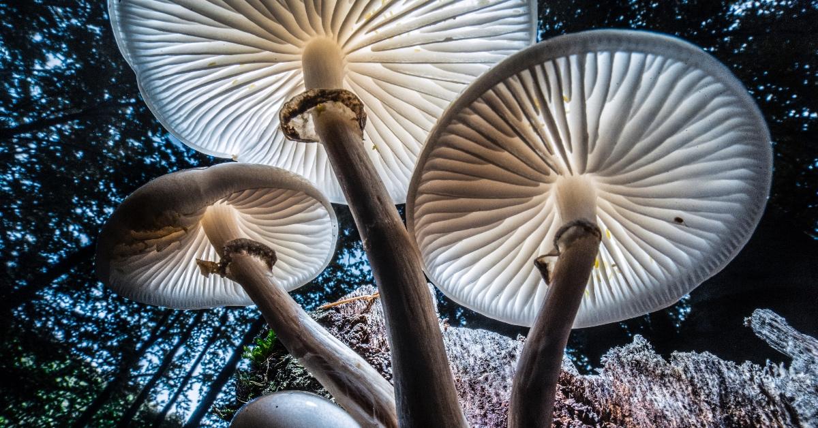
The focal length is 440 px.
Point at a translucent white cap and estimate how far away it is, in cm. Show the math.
Location: (608, 148)
Edges: (409, 222), (767, 131)
Apparent span = √((767 - 409)² + (222 - 131)²) = 369 px
Physical span ≈ 5.8 cm
Depth = focal length · physical span / apparent span = 440 · 5.8 / 369 = 6.9 cm
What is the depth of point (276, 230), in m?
0.100
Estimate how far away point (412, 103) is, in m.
0.092
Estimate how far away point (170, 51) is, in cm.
8.3
